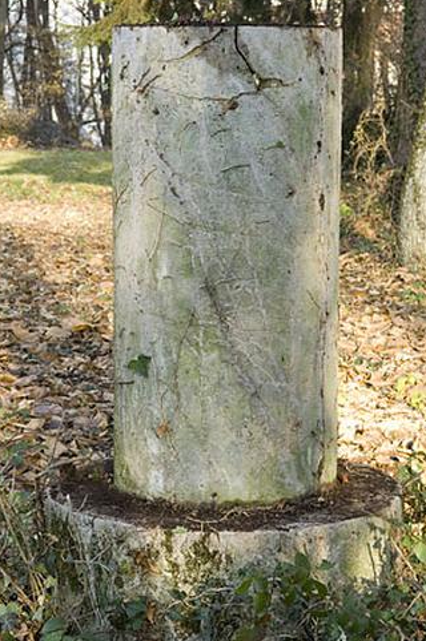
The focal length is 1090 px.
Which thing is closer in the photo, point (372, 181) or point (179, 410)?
point (179, 410)

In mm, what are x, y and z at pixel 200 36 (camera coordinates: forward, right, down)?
(2827, -33, -742)

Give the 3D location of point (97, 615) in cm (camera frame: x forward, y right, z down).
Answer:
(288, -30, 78)

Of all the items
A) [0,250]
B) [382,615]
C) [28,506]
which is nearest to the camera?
[382,615]

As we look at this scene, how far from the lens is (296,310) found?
2.99 metres

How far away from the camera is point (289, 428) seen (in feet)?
9.89

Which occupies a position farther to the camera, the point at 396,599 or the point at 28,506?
the point at 28,506

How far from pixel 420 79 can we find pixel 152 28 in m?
9.33

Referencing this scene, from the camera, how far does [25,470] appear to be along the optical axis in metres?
4.20

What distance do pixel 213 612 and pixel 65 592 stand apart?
1.36 ft

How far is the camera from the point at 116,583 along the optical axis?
2940mm

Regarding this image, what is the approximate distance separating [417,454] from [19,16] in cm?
3191

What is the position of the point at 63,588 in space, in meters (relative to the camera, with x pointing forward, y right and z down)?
(3.00, -0.41, 0.73)

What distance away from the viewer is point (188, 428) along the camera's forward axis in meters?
2.98

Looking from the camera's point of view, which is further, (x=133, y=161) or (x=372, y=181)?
(x=372, y=181)

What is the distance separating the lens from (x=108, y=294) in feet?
25.6

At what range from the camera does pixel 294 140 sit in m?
2.91

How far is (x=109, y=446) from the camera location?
453cm

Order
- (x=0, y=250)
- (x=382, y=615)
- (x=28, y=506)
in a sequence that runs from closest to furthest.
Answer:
(x=382, y=615), (x=28, y=506), (x=0, y=250)

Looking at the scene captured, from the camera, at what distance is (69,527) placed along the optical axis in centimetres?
305

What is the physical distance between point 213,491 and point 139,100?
3.57 ft

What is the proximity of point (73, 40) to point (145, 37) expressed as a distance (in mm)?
11229

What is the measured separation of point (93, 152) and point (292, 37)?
20.2 meters
